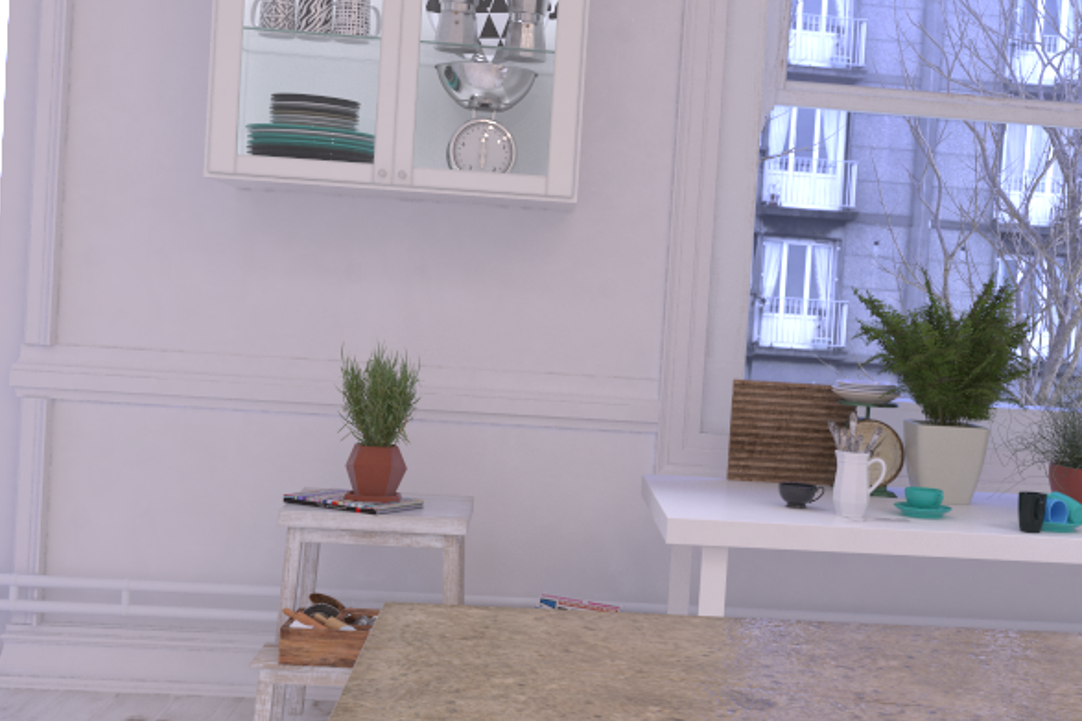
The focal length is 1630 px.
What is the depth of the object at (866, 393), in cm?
375.8
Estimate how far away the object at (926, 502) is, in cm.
337.8
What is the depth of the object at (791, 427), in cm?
384.3
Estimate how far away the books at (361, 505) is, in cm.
360.4
